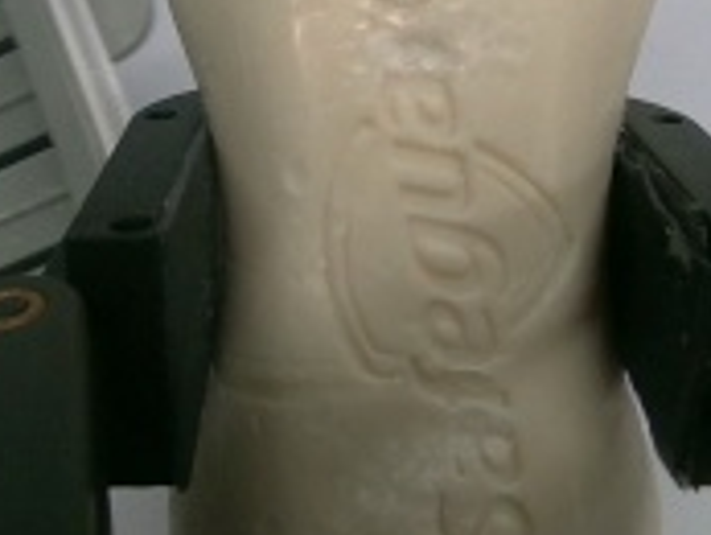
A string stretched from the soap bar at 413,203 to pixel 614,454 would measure 33 millimeters.
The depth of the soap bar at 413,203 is 82 millimeters.
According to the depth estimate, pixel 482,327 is 84 millimeters from the camera.
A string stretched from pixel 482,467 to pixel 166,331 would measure 31 millimeters.
